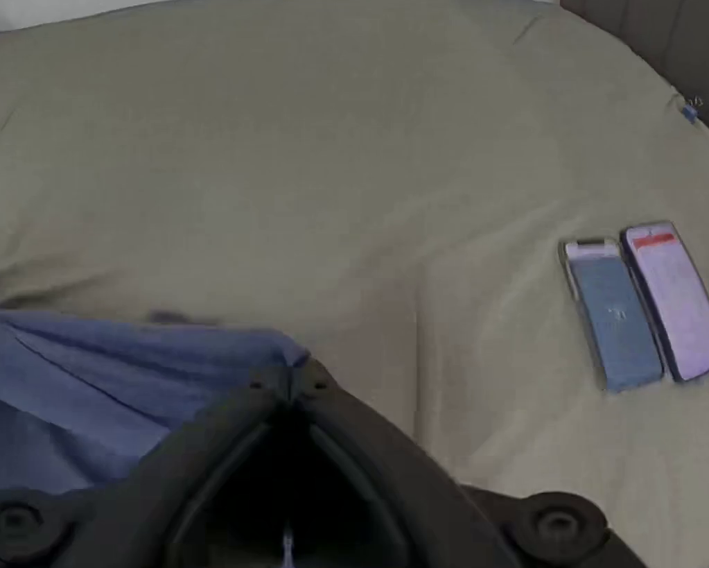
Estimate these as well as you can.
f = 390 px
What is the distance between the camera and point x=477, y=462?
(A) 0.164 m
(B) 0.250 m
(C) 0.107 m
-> B
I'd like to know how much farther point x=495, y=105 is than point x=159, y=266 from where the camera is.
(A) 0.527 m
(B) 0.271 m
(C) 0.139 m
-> C
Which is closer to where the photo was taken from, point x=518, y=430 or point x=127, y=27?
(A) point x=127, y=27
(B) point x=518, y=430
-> B
